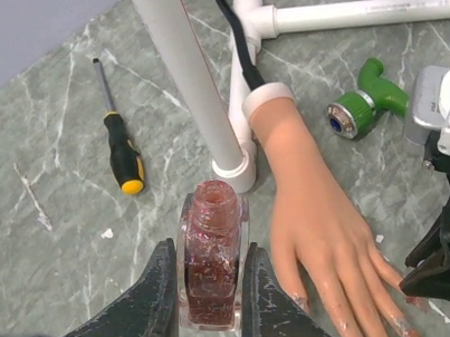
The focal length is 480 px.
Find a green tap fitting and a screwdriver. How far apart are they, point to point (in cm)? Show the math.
Green tap fitting: pixel (379, 97), depth: about 45.0 cm
Screwdriver: pixel (125, 156), depth: about 48.3 cm
Difference in the image plane: about 25.0 cm
Depth difference = 48.3 - 45.0 = 3.3 cm
Distance = sqrt(difference in the image plane^2 + depth difference^2) = sqrt(25.0^2 + 3.3^2) = 25.2 cm
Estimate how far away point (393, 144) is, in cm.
45.3
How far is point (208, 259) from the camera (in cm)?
12.9
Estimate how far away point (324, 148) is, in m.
0.467
